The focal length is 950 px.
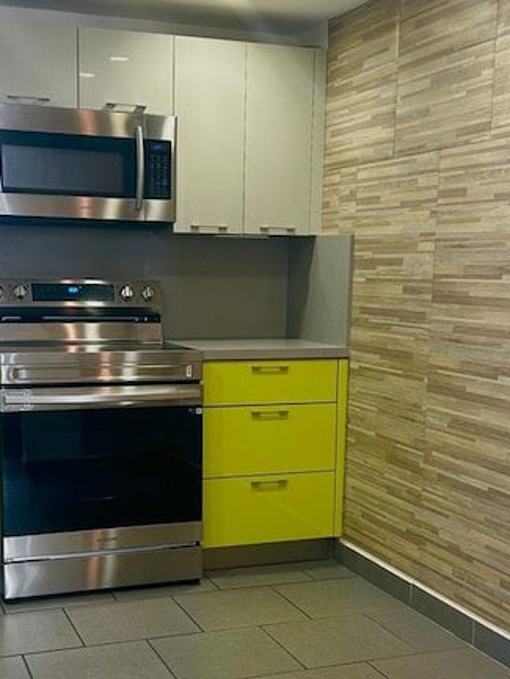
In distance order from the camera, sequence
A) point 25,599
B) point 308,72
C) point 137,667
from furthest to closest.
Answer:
point 308,72, point 25,599, point 137,667

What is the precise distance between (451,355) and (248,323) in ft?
4.76

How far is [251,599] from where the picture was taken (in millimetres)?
3617

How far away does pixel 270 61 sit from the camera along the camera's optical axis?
421 cm

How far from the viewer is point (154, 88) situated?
404 centimetres

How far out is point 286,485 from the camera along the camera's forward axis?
4003mm

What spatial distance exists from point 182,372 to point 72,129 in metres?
1.06

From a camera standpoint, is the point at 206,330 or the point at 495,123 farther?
the point at 206,330

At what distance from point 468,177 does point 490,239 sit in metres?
0.26

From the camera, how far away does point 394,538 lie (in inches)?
145

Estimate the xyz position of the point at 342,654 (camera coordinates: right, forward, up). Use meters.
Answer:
(0.29, 3.08, -1.04)

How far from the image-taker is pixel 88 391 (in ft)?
11.7

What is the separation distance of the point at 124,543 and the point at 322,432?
0.97m

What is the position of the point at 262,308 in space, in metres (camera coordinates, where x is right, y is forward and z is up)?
(0.04, 4.60, 0.15)

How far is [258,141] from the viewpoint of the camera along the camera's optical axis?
421 cm

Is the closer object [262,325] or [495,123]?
[495,123]

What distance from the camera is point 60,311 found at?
13.3 feet

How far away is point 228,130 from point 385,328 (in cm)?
112

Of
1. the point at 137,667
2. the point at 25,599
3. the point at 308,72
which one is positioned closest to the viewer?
the point at 137,667

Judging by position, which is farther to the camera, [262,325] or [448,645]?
[262,325]

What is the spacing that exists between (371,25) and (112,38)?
3.42 ft

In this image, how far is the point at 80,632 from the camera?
322 centimetres

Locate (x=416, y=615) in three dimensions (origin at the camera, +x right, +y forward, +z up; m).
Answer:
(0.60, 3.46, -1.02)
